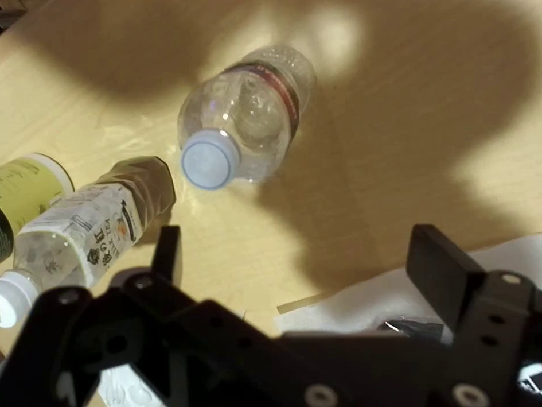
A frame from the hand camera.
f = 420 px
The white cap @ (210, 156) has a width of 28 millimeters.
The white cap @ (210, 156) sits 195 millimeters from the camera.
